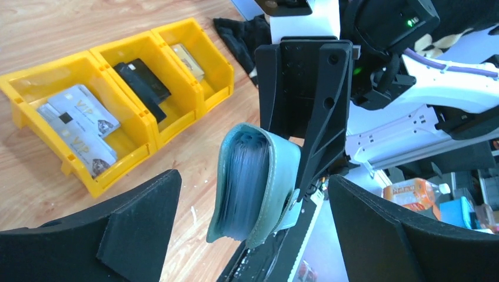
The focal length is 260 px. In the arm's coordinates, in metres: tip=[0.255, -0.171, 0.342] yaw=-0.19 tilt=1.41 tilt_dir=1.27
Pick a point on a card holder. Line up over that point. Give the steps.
Card holder: at (276, 177)
Going straight down, the gripper lands at: (252, 175)
Gap right in the image ≈ 0.006 m
Gap up in the image ≈ -0.004 m
Image right, in the arm's axes = (cos(yaw), sin(yaw)) = (cos(-0.19), sin(-0.19)) = (0.982, -0.189)
Image up, in the arm's axes = (-sin(yaw), cos(yaw)) = (0.189, 0.982)
Move = gap right × image right + gap up × image up = 0.006 × (0.982, -0.189) + (-0.004) × (0.189, 0.982) = (0.005, -0.005) m
Target = tip + move = (0.255, -0.171) + (0.005, -0.005) = (0.260, -0.176) m
Length of the move = √(0.005² + (-0.005)²) = 0.007 m
Lined up before moving (within 0.02 m)? 0.007 < 0.02, so yes
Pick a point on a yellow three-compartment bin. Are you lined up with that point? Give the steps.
Yellow three-compartment bin: at (147, 138)
Going straight down, the gripper lands at: (252, 175)
Gap right in the image ≈ -0.017 m
Gap up in the image ≈ 0.144 m
Image right, in the arm's axes = (cos(yaw), sin(yaw)) = (cos(-0.19), sin(-0.19)) = (0.982, -0.189)
Image up, in the arm's axes = (-sin(yaw), cos(yaw)) = (0.189, 0.982)
Move = gap right × image right + gap up × image up = -0.017 × (0.982, -0.189) + 0.144 × (0.189, 0.982) = (0.011, 0.145) m
Target = tip + move = (0.255, -0.171) + (0.011, 0.145) = (0.266, -0.026) m
Length of the move = √(0.011² + 0.145²) = 0.145 m
Lined up (within 0.02 m)? 0.145 ≥ 0.02, so no
